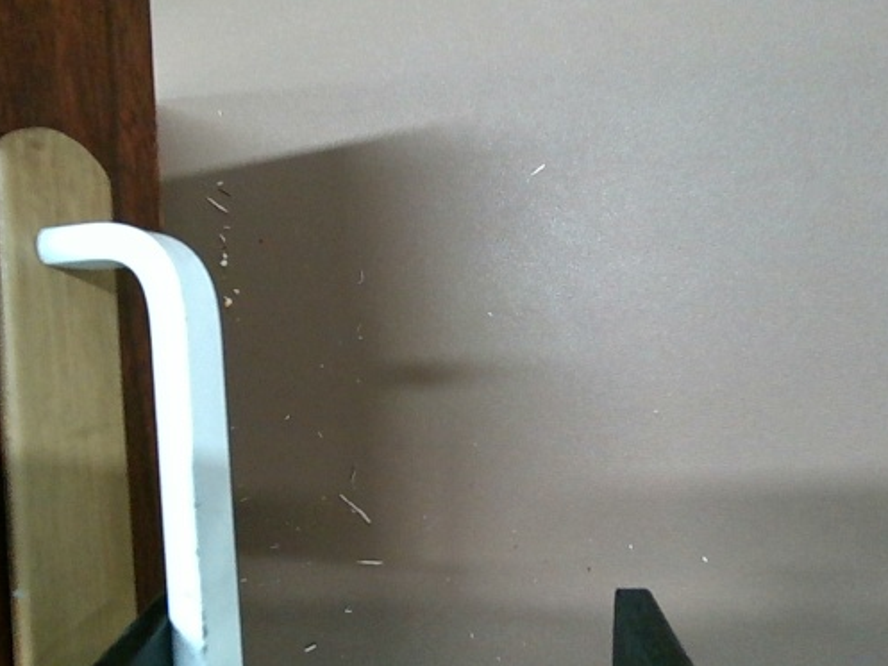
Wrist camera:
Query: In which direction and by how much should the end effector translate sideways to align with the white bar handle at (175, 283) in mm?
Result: Left 40 millimeters.
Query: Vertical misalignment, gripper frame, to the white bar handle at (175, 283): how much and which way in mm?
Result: Up 77 millimeters.
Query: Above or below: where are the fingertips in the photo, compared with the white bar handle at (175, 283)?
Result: Below.
